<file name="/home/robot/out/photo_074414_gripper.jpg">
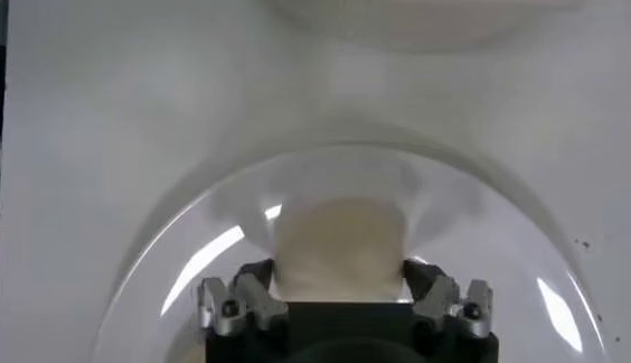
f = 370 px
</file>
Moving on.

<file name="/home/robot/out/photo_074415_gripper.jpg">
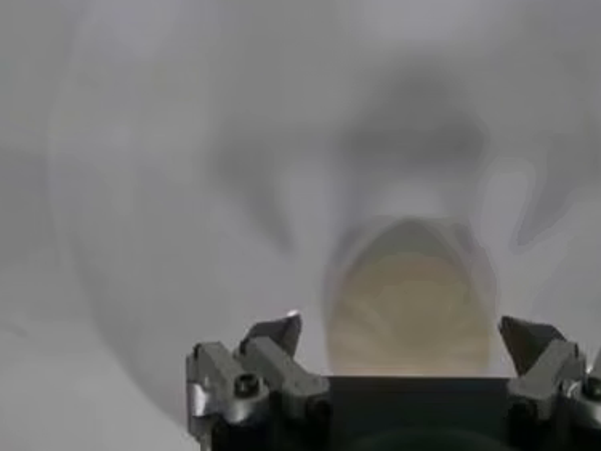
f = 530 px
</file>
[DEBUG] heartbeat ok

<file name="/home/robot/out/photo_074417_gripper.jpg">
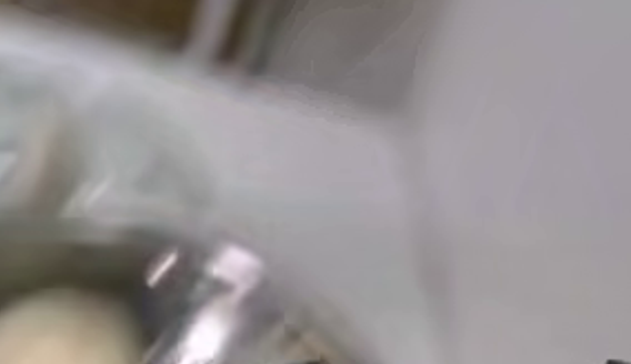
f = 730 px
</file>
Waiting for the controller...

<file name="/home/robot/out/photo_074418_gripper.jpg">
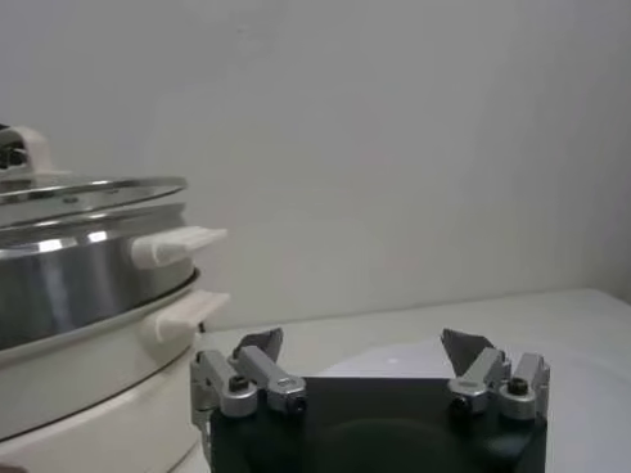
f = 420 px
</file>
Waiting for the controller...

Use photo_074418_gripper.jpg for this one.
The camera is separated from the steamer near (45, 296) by 28.0 cm.
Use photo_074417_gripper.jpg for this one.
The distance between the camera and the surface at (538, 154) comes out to 61.1 cm.
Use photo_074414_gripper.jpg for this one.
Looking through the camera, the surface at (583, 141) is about 24.8 cm away.
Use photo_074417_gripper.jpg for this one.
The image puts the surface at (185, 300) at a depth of 40.8 cm.
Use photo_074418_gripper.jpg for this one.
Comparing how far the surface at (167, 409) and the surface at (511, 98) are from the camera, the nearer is the surface at (167, 409).
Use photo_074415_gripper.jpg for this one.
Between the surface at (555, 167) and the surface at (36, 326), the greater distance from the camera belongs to the surface at (36, 326).
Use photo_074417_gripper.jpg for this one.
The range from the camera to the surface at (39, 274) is 39.5 cm.
